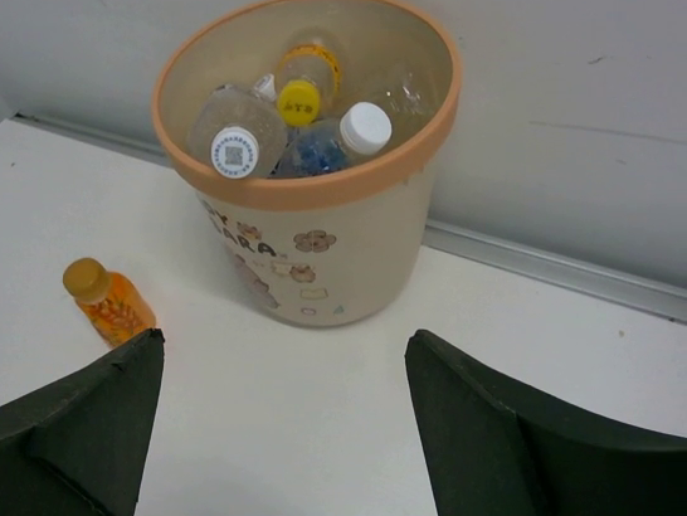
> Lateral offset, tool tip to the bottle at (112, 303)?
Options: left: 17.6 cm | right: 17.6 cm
left: 17.6 cm
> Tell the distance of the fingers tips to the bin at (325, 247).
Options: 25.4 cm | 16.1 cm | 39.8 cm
25.4 cm
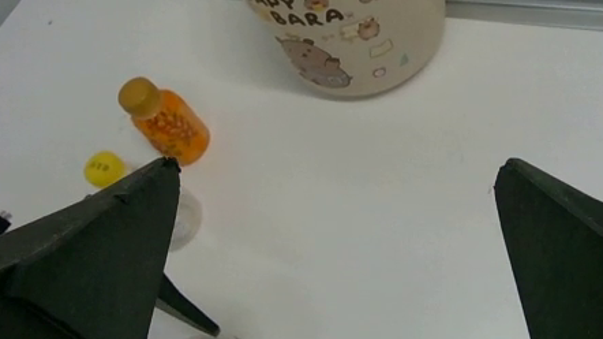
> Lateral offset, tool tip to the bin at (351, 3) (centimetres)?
right: 1.0 cm
